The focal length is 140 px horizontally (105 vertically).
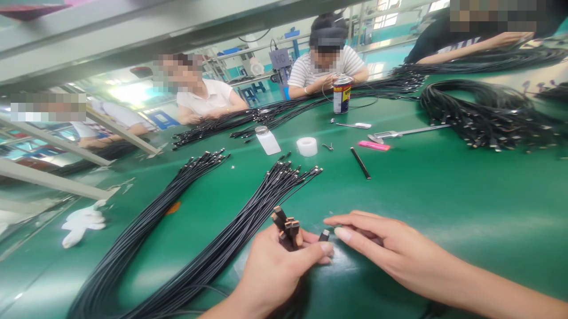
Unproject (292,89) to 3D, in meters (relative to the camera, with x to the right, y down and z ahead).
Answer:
(0.044, -0.650, 0.959)

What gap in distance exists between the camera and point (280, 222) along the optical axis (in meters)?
0.182

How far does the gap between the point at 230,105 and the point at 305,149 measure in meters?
0.933

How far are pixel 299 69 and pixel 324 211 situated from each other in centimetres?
114.3

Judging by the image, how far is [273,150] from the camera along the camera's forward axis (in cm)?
49.9

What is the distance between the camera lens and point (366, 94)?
78.1 centimetres

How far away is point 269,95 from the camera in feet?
16.781

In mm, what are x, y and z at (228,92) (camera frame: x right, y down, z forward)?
(-415, -652, 1013)

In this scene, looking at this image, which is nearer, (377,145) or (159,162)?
(377,145)

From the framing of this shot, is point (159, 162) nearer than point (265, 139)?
No

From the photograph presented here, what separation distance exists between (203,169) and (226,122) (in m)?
0.512

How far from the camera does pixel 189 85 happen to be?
2.739 feet

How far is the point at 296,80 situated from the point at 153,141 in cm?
113.1

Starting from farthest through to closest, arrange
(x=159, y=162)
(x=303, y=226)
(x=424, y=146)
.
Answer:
(x=159, y=162), (x=424, y=146), (x=303, y=226)

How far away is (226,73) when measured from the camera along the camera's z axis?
295.2 cm

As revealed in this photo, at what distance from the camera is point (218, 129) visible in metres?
0.803

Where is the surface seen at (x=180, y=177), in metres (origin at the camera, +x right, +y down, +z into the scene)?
(-0.363, 0.073, 0.481)

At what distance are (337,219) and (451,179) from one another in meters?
0.297

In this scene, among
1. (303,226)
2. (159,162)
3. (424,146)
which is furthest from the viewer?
(159,162)

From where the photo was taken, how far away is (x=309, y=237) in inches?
8.06

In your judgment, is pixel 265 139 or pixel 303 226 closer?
pixel 303 226

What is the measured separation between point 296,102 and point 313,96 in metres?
0.141

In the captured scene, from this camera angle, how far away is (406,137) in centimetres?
44.0
